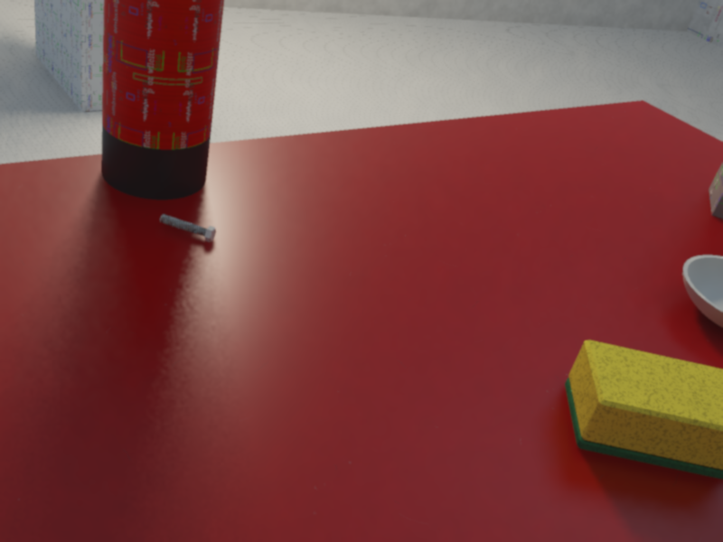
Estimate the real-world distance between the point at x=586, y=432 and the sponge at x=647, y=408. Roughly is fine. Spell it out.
Thirty-four millimetres
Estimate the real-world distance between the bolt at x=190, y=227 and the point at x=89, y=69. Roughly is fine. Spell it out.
One thousand six hundred fifty-two millimetres
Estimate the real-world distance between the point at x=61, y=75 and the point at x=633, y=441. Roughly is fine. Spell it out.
Two thousand sixty-one millimetres
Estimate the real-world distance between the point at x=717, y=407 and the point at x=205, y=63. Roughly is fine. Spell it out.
Three hundred seventy-five millimetres
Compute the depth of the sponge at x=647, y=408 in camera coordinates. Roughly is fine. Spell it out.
Four hundred two millimetres
